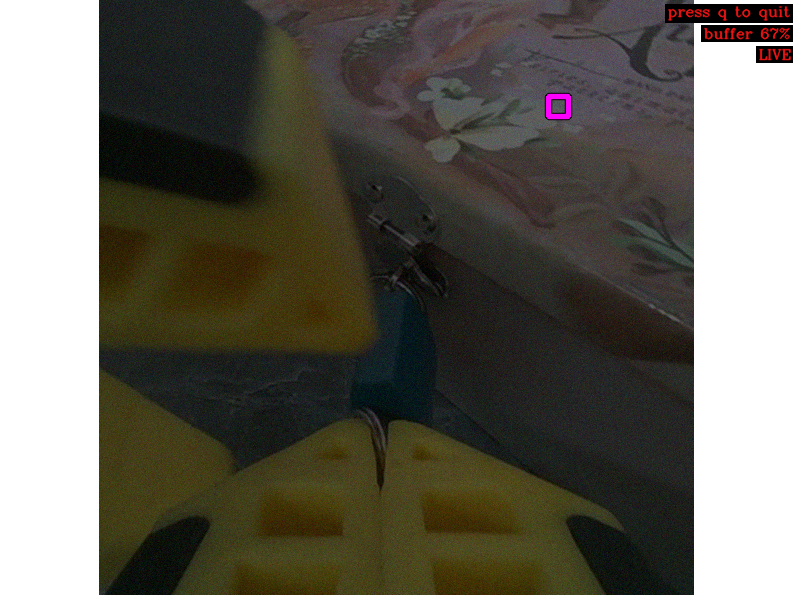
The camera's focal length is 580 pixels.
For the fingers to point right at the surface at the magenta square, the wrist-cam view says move up.
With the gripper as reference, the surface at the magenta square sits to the right.
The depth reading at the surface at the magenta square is 5 inches.
